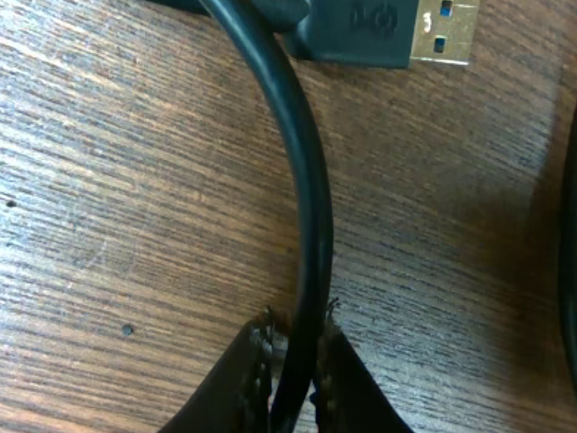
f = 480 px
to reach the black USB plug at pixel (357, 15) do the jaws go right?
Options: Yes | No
Yes
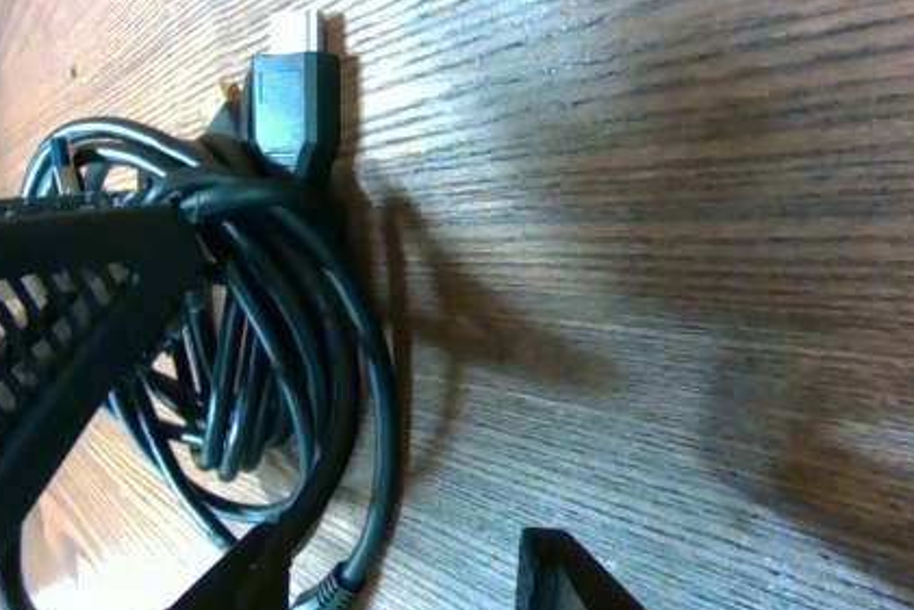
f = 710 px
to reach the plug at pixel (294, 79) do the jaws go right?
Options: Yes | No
No
